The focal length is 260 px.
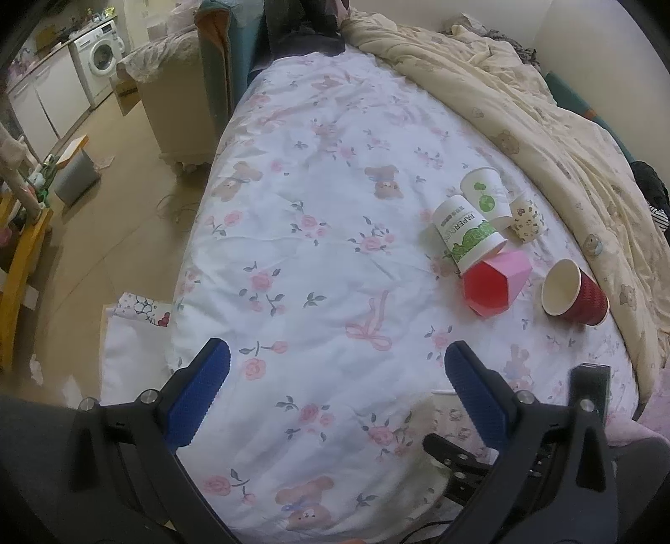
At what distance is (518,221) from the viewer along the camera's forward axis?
12.77 inches

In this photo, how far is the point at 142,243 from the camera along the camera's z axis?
0.760 metres

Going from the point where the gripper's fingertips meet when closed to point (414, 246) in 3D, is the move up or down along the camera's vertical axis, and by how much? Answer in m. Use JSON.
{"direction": "up", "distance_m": 0.061}

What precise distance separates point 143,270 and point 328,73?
33.16 inches

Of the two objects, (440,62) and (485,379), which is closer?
(485,379)

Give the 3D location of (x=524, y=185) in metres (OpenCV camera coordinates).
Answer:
(0.380, -0.169, 0.400)

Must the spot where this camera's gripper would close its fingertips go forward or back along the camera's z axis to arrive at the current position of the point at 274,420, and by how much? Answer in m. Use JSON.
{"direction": "forward", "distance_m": 0.051}

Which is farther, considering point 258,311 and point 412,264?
point 412,264

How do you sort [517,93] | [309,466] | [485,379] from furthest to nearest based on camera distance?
1. [517,93]
2. [309,466]
3. [485,379]

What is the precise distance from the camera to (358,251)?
0.283 m

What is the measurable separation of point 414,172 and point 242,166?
0.249 meters

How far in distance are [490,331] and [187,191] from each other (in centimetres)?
104.6

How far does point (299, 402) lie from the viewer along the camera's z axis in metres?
0.197

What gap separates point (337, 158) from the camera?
0.340 metres

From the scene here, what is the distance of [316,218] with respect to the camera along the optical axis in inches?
11.43

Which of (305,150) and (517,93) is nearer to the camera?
(305,150)

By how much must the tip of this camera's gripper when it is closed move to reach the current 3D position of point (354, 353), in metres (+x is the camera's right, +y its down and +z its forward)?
(0.017, 0.044, 0.102)

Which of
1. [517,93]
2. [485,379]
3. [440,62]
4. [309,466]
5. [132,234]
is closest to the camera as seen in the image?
[485,379]

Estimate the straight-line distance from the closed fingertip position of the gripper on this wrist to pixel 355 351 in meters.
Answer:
0.113

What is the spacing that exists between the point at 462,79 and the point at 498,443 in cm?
69.5

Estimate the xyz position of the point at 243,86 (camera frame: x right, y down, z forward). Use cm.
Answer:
(-18.0, -35.5, 38.6)

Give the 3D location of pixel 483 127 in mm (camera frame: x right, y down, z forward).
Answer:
(330, -318, 447)

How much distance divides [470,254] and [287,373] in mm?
224

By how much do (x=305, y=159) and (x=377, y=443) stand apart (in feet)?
1.125

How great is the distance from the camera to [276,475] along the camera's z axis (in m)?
0.158

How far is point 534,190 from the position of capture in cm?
40.1

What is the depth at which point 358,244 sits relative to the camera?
287 millimetres
